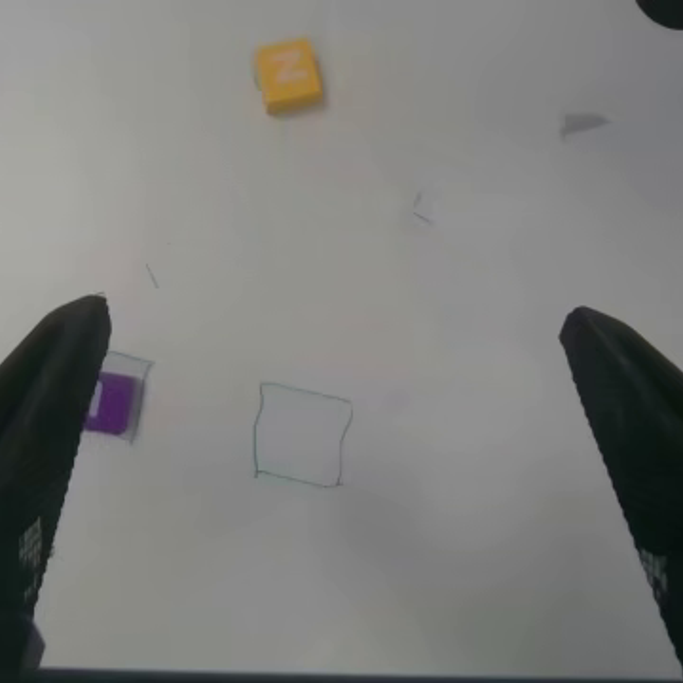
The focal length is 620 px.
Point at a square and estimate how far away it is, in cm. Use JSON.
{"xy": [302, 420], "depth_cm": 32.8}
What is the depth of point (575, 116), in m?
0.342
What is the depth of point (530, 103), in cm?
34.0
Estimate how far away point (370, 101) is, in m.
0.334
